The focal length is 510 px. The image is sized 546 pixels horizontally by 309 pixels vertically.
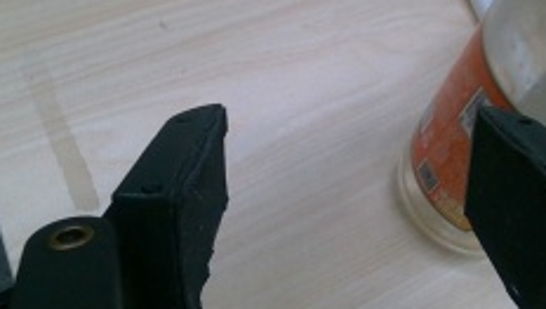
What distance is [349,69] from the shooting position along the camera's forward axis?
9.57 inches

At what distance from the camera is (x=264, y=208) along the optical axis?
21.2 centimetres

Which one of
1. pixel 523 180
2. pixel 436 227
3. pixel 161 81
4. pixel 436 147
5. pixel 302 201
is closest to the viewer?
pixel 523 180

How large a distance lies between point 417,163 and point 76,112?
0.479 ft

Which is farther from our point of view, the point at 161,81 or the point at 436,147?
the point at 161,81

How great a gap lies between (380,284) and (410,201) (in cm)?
3.4

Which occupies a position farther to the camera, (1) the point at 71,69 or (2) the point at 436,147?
(1) the point at 71,69

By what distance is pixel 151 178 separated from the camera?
0.260 ft

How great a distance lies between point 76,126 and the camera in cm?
22.4

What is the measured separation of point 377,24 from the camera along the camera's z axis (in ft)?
0.839

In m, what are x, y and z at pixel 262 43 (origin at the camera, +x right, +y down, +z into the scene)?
(-0.005, -0.054, 0.247)

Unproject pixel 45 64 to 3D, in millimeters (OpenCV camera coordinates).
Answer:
(-103, -41, 236)

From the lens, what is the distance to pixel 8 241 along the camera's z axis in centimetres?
20.3

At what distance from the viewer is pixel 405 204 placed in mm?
208

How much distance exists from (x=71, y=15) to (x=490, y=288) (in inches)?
8.84

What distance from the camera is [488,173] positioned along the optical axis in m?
0.093

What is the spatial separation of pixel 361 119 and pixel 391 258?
0.064 m

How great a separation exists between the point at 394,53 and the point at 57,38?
161 mm

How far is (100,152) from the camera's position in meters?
0.219

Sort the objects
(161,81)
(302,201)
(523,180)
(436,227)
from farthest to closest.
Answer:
(161,81) → (302,201) → (436,227) → (523,180)

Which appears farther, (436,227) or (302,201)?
(302,201)

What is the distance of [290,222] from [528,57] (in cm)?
11.8

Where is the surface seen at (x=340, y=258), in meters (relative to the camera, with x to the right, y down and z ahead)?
(0.027, 0.041, 0.204)
